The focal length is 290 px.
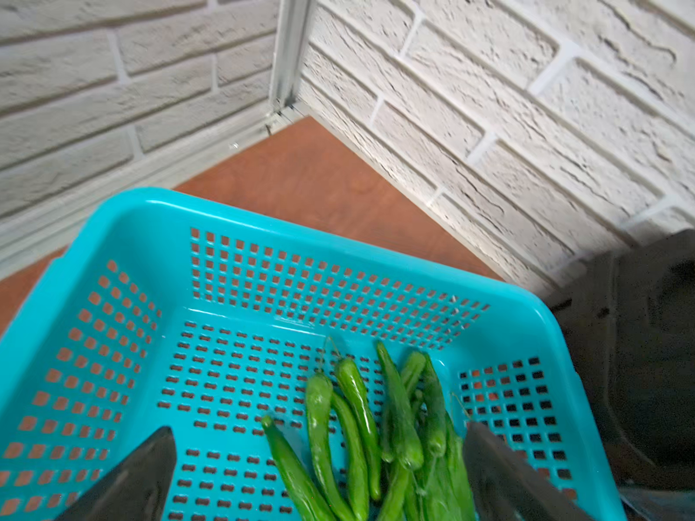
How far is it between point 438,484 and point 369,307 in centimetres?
13.4

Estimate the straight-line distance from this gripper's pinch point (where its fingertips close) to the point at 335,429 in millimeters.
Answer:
177

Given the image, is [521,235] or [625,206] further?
[521,235]

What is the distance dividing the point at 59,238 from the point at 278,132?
280 millimetres

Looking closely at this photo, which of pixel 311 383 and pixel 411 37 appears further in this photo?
pixel 411 37

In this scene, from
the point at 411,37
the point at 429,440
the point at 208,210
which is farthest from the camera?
the point at 411,37

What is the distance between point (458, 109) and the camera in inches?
14.95

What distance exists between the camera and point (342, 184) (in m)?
0.401

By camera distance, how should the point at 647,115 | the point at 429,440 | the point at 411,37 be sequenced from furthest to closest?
the point at 411,37 > the point at 647,115 > the point at 429,440

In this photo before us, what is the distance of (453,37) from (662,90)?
0.636 feet

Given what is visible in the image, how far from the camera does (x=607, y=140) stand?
0.323 metres

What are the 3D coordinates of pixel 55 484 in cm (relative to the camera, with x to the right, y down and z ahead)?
(-15.8, 11.4, 14.2)

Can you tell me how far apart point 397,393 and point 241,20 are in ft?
1.398

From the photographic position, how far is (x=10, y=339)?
12.0 cm

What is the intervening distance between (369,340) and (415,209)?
0.208 meters

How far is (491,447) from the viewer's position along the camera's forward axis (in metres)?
0.082

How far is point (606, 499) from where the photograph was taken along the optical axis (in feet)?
0.649

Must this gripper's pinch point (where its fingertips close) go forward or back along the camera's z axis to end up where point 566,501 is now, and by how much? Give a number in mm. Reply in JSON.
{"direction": "back", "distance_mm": 28}

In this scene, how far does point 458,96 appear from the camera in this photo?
14.65 inches

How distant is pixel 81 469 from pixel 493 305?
31.2 cm

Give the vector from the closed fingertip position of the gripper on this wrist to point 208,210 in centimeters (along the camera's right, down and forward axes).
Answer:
(-8.4, -8.3, 9.2)

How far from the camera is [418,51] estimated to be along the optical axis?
370mm

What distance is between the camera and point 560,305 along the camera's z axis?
353 millimetres

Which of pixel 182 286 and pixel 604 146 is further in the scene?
pixel 604 146

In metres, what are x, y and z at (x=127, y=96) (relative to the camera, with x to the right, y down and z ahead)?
(-0.230, -0.160, 0.290)

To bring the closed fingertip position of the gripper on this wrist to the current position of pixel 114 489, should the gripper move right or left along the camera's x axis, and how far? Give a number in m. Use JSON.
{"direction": "left", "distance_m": 0.046}

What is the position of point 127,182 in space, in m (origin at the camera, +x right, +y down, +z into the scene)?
(-0.265, -0.088, 0.333)
